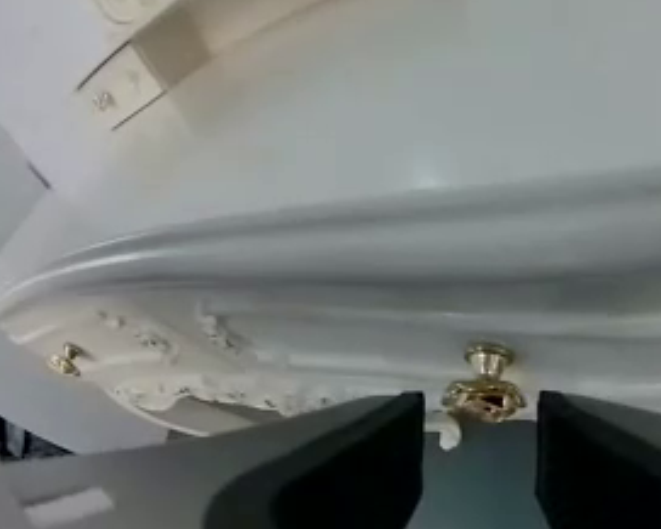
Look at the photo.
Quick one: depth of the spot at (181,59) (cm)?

That's 47.5 cm.

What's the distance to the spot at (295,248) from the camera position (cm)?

8.7 cm from the camera.

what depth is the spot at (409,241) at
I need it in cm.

I'd estimate 6.7 cm.

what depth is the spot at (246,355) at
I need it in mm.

Roughly 237 mm from the viewpoint.

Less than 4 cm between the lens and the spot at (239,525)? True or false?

false

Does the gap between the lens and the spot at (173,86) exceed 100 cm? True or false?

false

